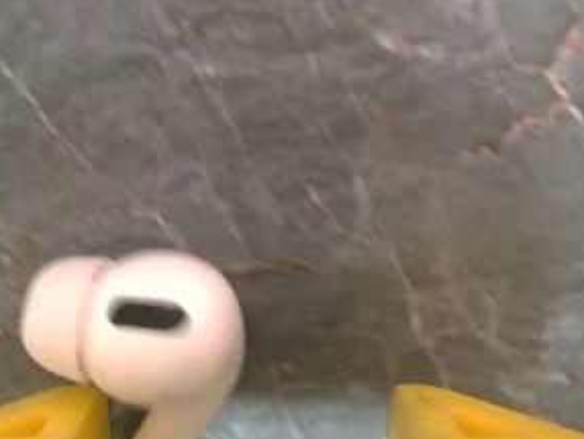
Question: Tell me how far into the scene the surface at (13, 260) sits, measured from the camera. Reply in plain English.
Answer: The surface at (13, 260) has a depth from the camera of 0.087m.

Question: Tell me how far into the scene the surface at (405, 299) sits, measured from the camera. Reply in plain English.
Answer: The surface at (405, 299) has a depth from the camera of 0.091m.

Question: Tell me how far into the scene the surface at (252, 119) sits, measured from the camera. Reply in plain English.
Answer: The surface at (252, 119) has a depth from the camera of 0.082m.

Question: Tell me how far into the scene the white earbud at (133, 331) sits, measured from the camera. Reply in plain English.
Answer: The white earbud at (133, 331) has a depth from the camera of 0.081m.

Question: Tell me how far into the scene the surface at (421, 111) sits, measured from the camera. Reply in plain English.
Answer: The surface at (421, 111) has a depth from the camera of 0.082m.

